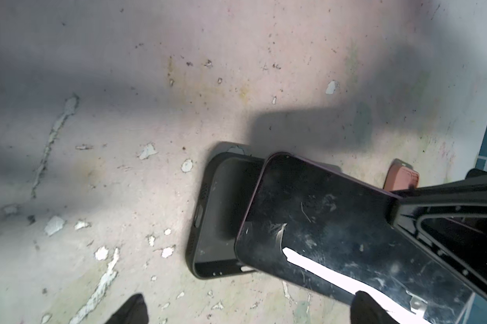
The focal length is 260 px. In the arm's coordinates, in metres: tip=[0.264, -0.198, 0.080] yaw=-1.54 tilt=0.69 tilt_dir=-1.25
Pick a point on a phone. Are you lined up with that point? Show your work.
Phone: pixel (318, 236)
Spot straight below the gripper: (165, 220)
Gap right in the picture ≈ 0.066 m
Gap up in the picture ≈ -0.009 m
Picture right, in the arm's axes = (cos(yaw), sin(yaw)) = (cos(-1.54), sin(-1.54)) = (0.031, -1.000)
Picture up, in the arm's axes = (-sin(yaw), cos(yaw)) = (1.000, 0.031)
Move = gap right * picture right + gap up * picture up = 0.066 * (0.031, -1.000) + (-0.009) * (1.000, 0.031) = (-0.007, -0.066) m
Goal = tip + move = (0.264, -0.198) + (-0.007, -0.066) = (0.257, -0.264) m
Distance to move = sqrt((-0.007)^2 + (-0.066)^2) = 0.066 m
Lined up (within 0.02 m)? 0.066 >= 0.02, so no
